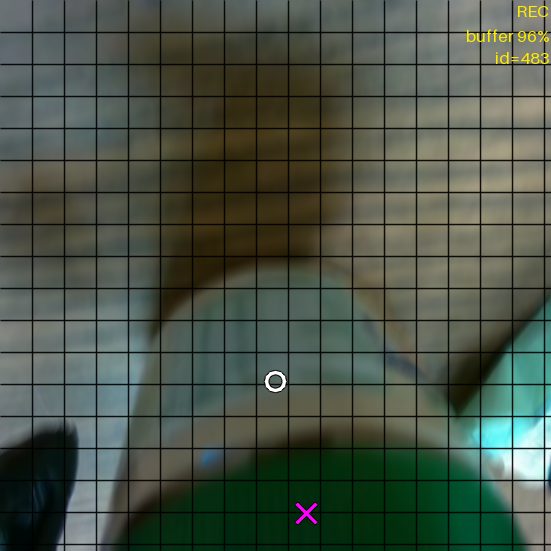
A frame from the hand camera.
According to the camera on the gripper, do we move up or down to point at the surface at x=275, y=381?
It has to go up to point at the surface at x=275, y=381.
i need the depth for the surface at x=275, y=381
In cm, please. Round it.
I'd say 8cm.
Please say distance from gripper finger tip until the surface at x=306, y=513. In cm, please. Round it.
roughly 4cm
